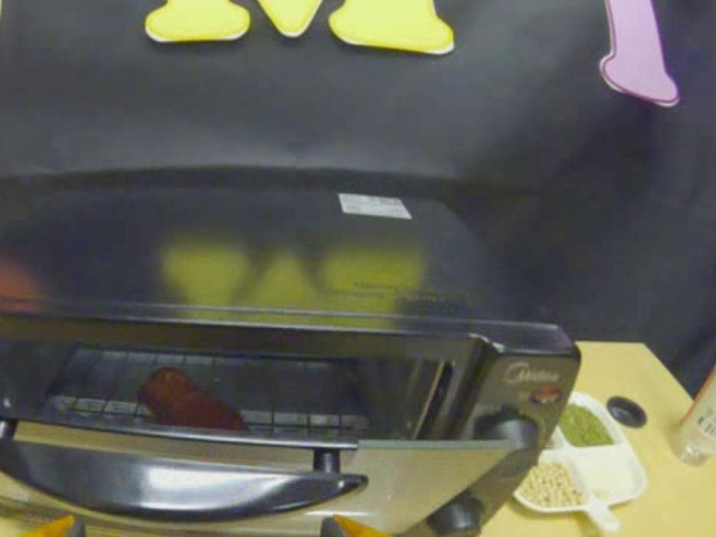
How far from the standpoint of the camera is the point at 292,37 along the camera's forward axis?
0.507 metres

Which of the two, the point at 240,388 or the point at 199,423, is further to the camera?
the point at 240,388

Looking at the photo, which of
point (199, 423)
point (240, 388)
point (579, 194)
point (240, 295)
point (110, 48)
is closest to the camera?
point (240, 295)

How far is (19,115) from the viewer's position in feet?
1.487

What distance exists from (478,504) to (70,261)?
10.94 inches

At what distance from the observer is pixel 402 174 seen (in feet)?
1.912

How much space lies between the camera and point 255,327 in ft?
0.620

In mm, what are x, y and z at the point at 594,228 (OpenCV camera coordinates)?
(358, -80, 666)

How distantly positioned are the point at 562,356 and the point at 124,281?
0.687 ft

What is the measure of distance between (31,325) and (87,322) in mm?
30

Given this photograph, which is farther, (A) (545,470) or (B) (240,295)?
(A) (545,470)

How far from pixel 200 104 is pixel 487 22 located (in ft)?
1.262

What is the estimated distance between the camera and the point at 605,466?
0.378 meters

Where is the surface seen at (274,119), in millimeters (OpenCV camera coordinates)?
(-85, -196, 534)

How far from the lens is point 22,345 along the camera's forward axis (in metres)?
0.263

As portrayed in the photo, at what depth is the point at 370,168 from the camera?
1.881 feet

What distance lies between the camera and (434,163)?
0.587 m

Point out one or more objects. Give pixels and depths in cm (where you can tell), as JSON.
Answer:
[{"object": "small white dish", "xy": [580, 467], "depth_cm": 37.3}, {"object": "dark bottle cap", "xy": [625, 411], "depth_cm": 46.9}, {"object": "black toaster oven", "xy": [445, 368], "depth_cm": 22.1}, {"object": "dark handle", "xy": [168, 490]}]
